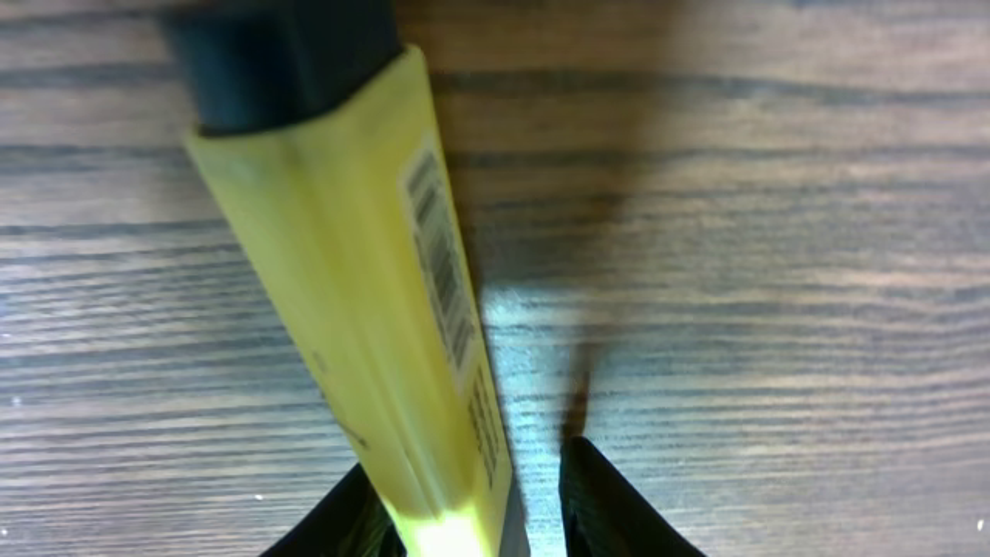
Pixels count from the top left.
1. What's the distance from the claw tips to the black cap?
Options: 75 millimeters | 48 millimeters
75 millimeters
